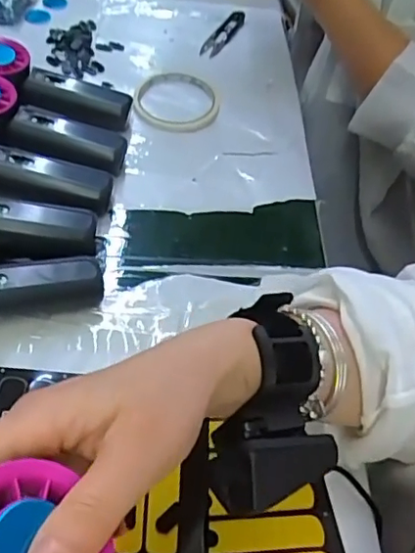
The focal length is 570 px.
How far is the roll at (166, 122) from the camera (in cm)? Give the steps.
Edges: (133, 103), (219, 103)
True size ~ 8.6 cm
Size in the image = 219 - 133 = 86 px
Depth = focal length * true size / size in the image = 570 * 8.6 / 86 = 57.0 cm
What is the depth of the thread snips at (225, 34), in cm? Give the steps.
Edges: (243, 11), (201, 56)
True size ~ 7.3 cm
Size in the image = sqrt((243 - 201)**2 + (56 - 11)**2) = 62 px
Depth = focal length * true size / size in the image = 570 * 7.3 / 62 = 67.1 cm
